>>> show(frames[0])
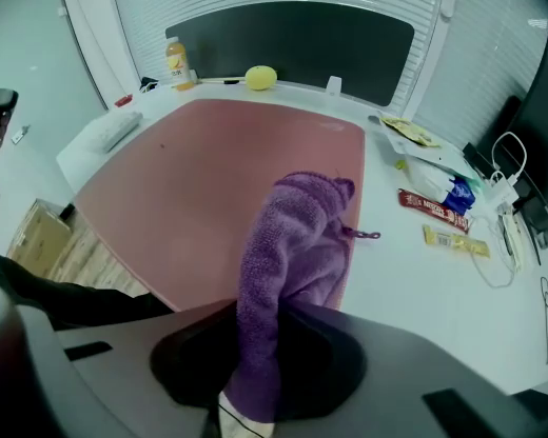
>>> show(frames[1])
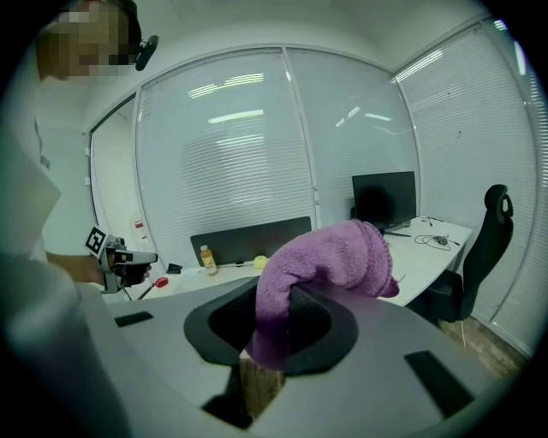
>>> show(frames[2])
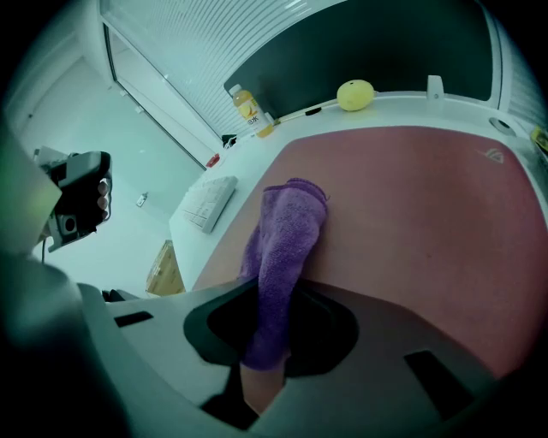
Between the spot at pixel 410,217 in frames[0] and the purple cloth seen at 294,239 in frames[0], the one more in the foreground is the purple cloth seen at 294,239 in frames[0].
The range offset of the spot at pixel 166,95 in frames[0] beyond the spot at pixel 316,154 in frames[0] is 8 inches.
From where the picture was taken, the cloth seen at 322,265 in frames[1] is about 3 inches away.
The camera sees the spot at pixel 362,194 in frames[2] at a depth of 5 inches.
